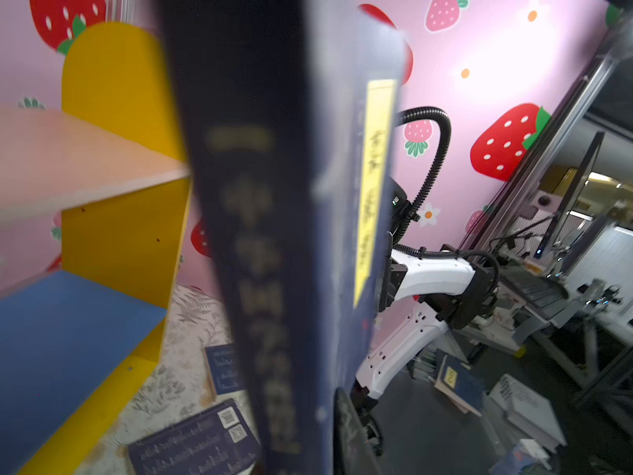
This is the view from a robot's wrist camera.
The distance from the camera to the spot at pixel [164, 154] is 400 mm.
Depth comparison of the spot at pixel [111, 335] and the spot at pixel [525, 128]: the farther is the spot at pixel [525, 128].
A straight line from the spot at pixel [111, 335] to the spot at pixel [128, 103] would be 327 mm long.
The distance between the lens and the spot at pixel [56, 382] is 330 mm.
The estimated depth of the spot at pixel [128, 103] from the camera is 384 mm.
The spot at pixel [419, 410] lies at roughly 702 mm from the camera.
The spot at pixel [472, 53] lies at roughly 588 mm from the camera.
